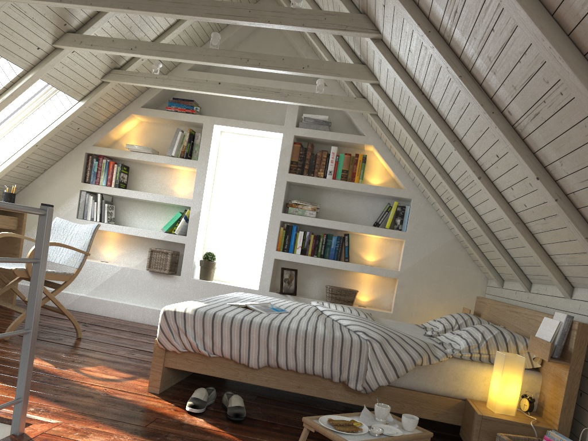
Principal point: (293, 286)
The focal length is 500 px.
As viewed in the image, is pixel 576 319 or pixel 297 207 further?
pixel 297 207

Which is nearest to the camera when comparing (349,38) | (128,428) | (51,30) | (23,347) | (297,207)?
(23,347)

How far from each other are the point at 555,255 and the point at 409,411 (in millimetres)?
967

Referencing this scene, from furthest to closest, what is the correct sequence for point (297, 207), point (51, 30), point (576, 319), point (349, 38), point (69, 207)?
1. point (69, 207)
2. point (297, 207)
3. point (51, 30)
4. point (349, 38)
5. point (576, 319)

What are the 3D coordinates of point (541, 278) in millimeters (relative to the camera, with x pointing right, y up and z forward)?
(1322, 42, 2700)

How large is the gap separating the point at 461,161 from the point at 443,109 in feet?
0.90

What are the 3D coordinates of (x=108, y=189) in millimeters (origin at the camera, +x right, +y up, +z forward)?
(-1633, 847, 4439)

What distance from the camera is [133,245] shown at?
4640 millimetres

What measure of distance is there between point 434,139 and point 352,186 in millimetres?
1414

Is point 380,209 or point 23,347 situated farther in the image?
point 380,209

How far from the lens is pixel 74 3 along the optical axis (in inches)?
102

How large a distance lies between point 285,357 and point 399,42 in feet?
4.93

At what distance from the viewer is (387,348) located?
2.27 m

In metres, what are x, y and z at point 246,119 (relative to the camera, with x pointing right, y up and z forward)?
(-0.42, 1.46, 4.44)

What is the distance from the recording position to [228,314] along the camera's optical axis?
2.48 meters

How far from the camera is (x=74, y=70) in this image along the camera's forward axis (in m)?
3.59

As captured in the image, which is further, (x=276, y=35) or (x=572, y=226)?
(x=276, y=35)

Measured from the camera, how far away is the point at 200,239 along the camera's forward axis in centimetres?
442

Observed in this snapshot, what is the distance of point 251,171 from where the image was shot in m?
4.62

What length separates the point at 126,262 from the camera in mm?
4652

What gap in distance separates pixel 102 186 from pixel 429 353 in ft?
11.1

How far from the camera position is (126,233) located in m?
4.43

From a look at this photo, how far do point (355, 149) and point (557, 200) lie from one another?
8.92 feet
